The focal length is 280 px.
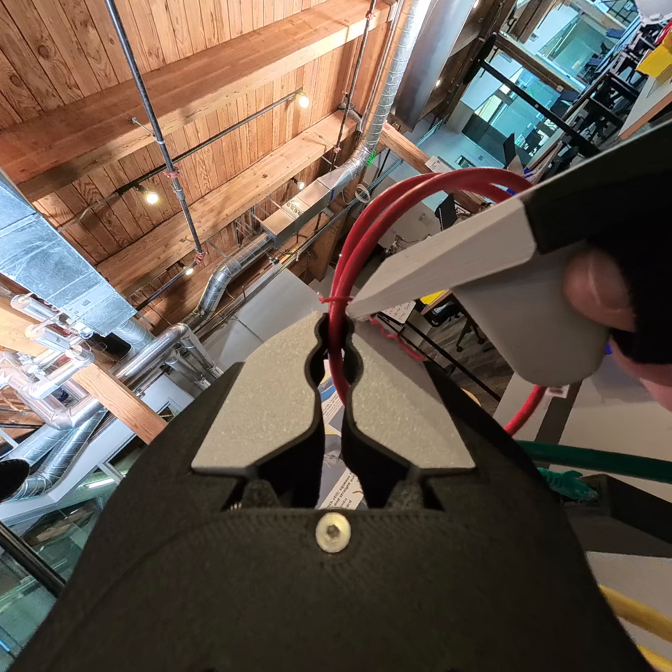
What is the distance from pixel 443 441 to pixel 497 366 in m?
2.711

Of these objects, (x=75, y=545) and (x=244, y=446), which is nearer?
(x=244, y=446)

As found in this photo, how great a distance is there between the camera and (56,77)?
1.698 metres

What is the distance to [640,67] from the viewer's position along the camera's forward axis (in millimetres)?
1417

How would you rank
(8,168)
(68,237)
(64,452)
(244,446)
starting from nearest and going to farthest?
(244,446), (8,168), (68,237), (64,452)

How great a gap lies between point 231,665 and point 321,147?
15.364 feet

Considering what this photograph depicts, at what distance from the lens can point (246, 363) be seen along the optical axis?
0.305 feet

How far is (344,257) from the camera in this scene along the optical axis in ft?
0.388

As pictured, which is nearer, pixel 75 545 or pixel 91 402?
pixel 91 402

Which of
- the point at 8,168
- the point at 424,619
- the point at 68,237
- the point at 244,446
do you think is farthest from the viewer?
the point at 68,237

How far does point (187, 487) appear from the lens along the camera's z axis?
0.059 m

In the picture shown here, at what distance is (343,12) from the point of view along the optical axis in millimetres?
2837

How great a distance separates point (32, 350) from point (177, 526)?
3.090 meters

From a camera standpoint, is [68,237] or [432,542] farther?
[68,237]

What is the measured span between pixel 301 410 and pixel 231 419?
0.018 metres

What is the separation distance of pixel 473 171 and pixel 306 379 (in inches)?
4.37

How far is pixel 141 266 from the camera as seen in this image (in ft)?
9.324

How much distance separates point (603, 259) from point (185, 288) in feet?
15.233

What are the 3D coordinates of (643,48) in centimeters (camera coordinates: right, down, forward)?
(457.2, -427.5, 422.6)

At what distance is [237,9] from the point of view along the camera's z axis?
2.244 metres

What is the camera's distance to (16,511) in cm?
259.5

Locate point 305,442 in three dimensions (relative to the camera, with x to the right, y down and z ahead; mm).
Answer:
(-7, 26, 69)

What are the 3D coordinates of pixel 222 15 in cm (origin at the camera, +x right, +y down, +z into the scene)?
(-87.7, -247.3, 218.3)
